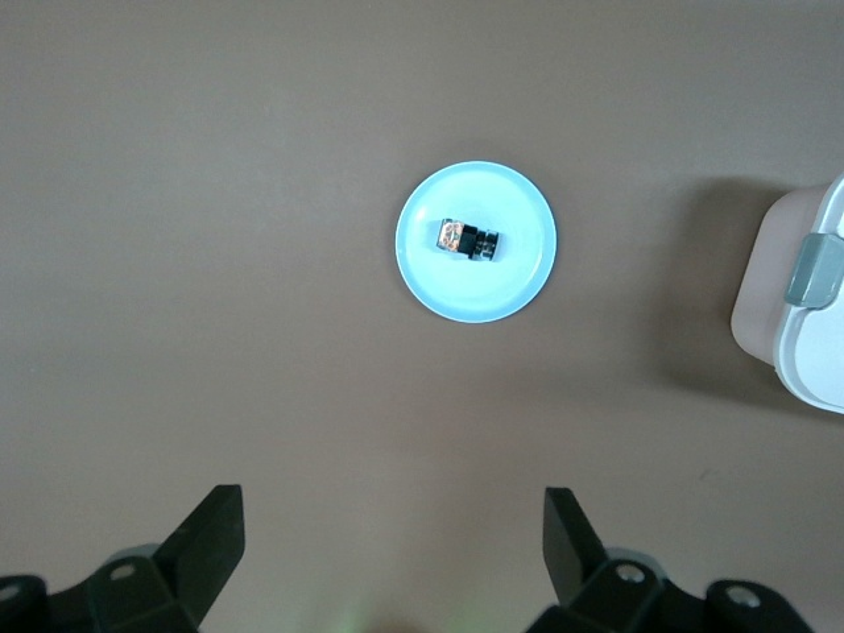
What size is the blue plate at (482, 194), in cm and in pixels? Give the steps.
True size ≈ 18.6 cm
Opposite edges: (476, 161), (476, 322)
Size in the image = 322 - 161 = 161 px
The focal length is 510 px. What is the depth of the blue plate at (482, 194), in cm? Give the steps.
Depth = focal length * true size / size in the image = 510 * 18.6 / 161 = 58.9 cm
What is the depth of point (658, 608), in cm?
9.7
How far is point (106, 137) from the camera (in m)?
0.616
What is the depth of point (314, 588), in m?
0.699
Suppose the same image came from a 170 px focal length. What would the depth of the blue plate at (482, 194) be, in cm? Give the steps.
Depth = focal length * true size / size in the image = 170 * 18.6 / 161 = 19.6 cm
